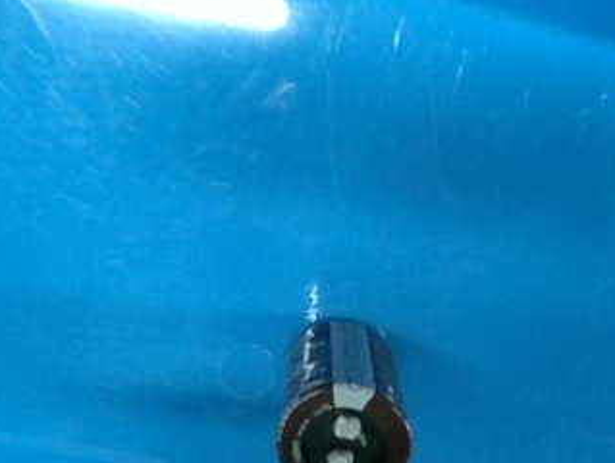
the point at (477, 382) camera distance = 20.5 cm
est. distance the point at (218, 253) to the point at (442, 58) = 7.6 cm
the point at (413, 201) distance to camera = 19.4 cm
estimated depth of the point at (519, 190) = 19.3 cm
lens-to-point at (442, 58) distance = 18.6 cm
